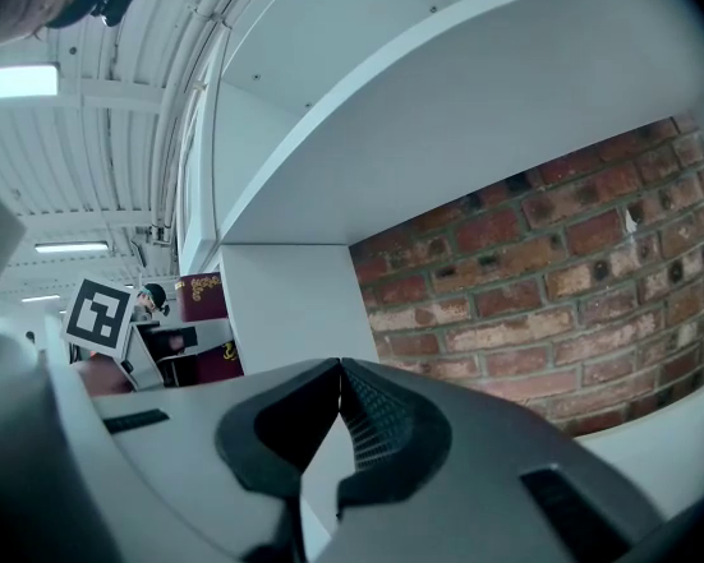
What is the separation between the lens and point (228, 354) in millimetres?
190

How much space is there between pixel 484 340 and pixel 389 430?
0.319m

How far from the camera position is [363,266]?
430mm

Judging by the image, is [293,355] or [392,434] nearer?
[392,434]

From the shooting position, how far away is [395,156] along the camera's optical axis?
4.76 inches

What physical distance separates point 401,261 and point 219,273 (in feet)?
1.025

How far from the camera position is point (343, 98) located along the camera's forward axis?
0.220 ft

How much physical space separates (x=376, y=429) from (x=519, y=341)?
0.330 metres

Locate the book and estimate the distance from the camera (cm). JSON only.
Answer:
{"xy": [202, 290], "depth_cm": 18.7}

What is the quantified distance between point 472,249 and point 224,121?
0.440 meters

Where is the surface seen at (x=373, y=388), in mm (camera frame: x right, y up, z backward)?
(10, -47, -80)

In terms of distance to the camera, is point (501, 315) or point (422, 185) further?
point (501, 315)

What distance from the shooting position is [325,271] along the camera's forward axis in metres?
0.293

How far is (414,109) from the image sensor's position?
0.078 meters

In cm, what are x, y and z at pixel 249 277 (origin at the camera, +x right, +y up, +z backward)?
(-11.3, 0.3, -19.8)

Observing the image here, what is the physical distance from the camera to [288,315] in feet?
0.744

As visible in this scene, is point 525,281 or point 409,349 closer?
point 525,281

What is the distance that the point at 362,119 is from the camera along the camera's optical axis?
8.0 cm
